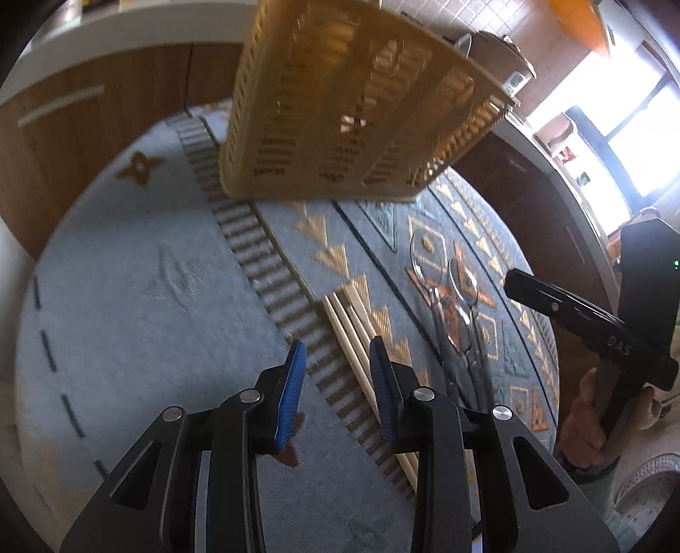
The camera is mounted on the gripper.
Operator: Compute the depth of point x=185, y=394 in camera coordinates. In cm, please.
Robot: 10.9 cm
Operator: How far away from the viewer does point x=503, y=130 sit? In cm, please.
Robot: 40.5 cm
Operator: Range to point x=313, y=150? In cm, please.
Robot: 14.8 cm
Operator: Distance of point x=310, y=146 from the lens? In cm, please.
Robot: 14.3 cm
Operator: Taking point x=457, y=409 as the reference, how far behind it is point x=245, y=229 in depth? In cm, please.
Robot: 9.2 cm
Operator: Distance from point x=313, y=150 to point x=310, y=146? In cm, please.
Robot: 0.5 cm
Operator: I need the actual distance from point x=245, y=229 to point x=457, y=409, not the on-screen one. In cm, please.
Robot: 15.3 cm
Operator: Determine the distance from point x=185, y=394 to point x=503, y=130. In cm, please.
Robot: 64.3 cm
